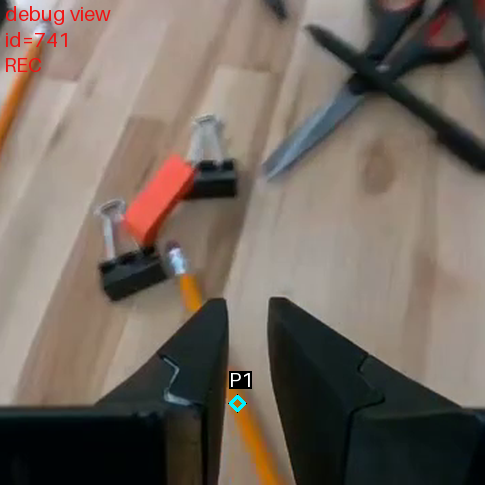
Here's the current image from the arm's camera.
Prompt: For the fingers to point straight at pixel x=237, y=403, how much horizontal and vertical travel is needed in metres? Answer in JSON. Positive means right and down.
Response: {"right_m": 0.000, "down_m": 0.083}

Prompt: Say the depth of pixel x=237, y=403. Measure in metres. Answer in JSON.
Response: {"value_m": 0.204}

